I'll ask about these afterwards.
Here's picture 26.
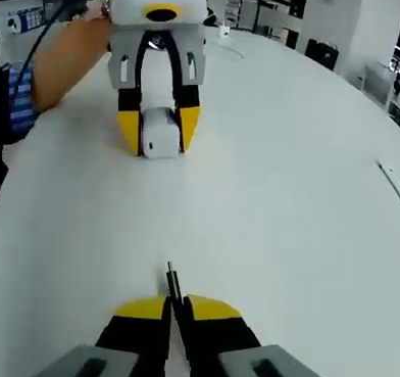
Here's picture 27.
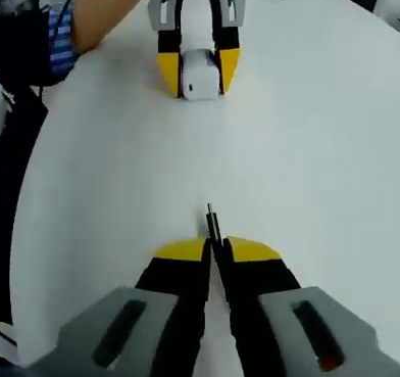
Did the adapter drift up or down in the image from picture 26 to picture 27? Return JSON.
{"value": "up"}

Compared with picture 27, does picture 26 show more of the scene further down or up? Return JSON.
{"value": "up"}

